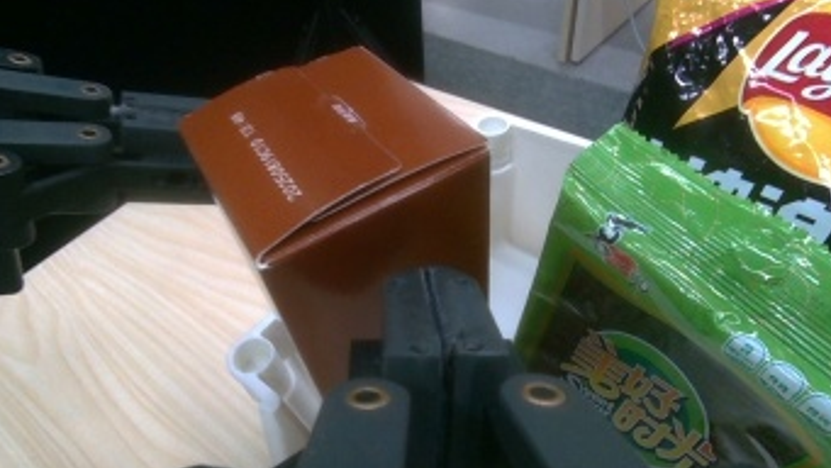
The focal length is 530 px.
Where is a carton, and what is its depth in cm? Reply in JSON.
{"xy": [344, 166], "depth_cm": 8.3}
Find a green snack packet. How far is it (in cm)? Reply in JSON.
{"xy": [703, 318], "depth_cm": 13.6}
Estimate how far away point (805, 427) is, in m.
0.12
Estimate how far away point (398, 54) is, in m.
1.31
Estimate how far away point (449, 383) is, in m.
0.07
